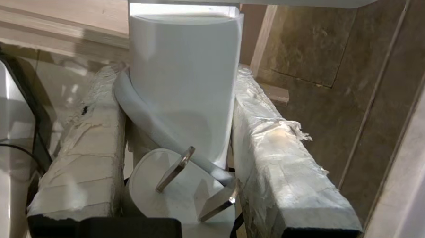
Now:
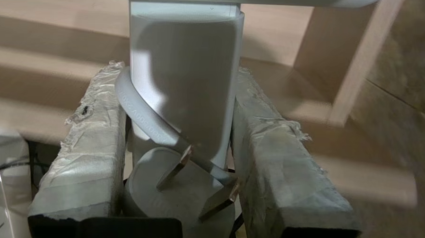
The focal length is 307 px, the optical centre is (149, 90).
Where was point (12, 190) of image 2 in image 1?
[15, 159]
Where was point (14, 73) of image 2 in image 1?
[68, 38]
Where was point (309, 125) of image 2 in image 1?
hidden
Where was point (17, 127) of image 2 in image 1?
[86, 58]
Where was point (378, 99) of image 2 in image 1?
[277, 80]
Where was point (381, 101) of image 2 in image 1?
[278, 81]
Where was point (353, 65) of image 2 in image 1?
[258, 43]
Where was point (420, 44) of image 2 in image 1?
[293, 44]
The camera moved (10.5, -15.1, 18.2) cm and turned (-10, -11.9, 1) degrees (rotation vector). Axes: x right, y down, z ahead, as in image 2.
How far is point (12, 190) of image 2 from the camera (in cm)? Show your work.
Same point in image 1: (15, 159)
Lens distortion: small
Without the rotation = (15, 159) rotated by (10, 11.9, -1) degrees = (88, 103)
Disparity in y = 103 - 190 = -87 px
Pixels from centre = 103 - 90 = 13 px
Depth = (focal length · move down - pixels from centre · move ahead) / disparity = (307 · (-15.1) - 13 · 18.2) / (-87) = (-4635.7 - 236.6) / (-87) = -4872.3 / (-87) = 56.0 cm
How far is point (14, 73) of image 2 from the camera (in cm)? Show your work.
Same point in image 1: (68, 38)
Lens distortion: small
Without the rotation = (68, 38) rotated by (10, 11.9, -1) degrees = (130, -16)
Disparity in x = 130 - 14 = 116 px
Pixels from centre = 130 - 149 = -19 px
Depth = (focal length · move right - pixels from centre · move ahead) / disparity = (307 · 10.5 - (-19) · 18.2) / 116 = (3223.5 - (-345.8)) / 116 = 3569.3 / 116 = 30.8 cm
